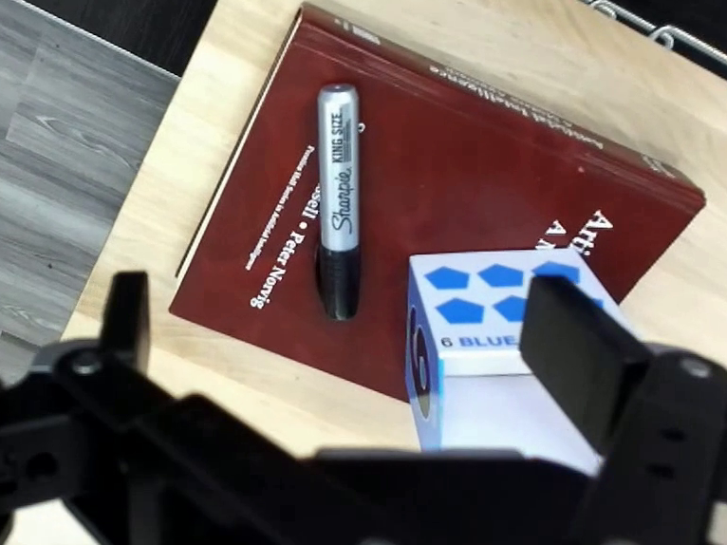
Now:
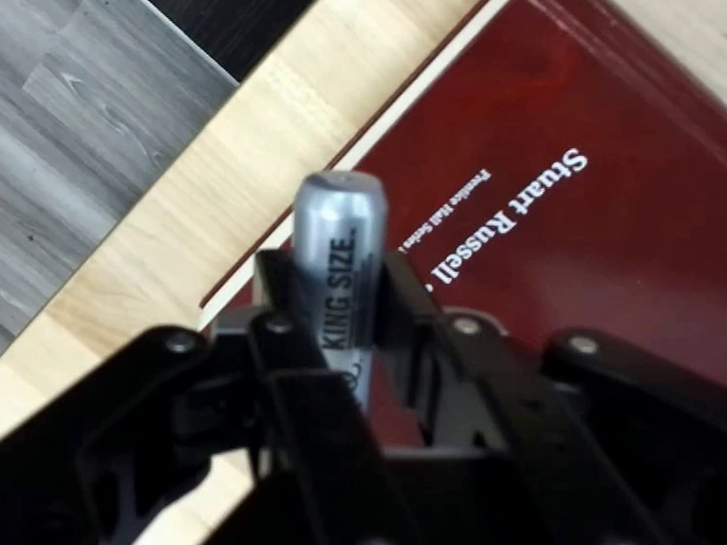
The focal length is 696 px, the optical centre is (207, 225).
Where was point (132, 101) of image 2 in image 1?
[102, 124]
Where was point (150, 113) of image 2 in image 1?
[121, 129]
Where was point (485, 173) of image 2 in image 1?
[310, 147]
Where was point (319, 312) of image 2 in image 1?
moved
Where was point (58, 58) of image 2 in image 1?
[29, 104]
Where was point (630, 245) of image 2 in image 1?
[409, 165]
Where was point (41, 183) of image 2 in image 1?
[45, 216]
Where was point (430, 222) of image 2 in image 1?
[290, 184]
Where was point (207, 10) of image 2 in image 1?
[144, 29]
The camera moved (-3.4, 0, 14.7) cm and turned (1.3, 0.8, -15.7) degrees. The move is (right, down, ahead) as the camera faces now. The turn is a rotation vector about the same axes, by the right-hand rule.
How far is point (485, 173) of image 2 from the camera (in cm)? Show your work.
Same point in image 1: (310, 147)
Lens distortion: small
Corrected for the turn = (310, 147) rotated by (-1.3, -0.8, 15.7) degrees = (315, 192)
Disparity in x = 315 - 485 = -170 px
Pixels from centre = 315 - 207 = 108 px
Depth = (focal length * move right - pixels from centre * move ahead) / disparity = (696 * (-3.4) - 108 * 14.7) / (-170) = (-2366.4 - 1587.6) / (-170) = -3954 / (-170) = 23.3 cm
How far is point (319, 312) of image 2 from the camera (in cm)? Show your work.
Same point in image 1: it moved, so can't triangulate
Depth ~ 16.1 cm
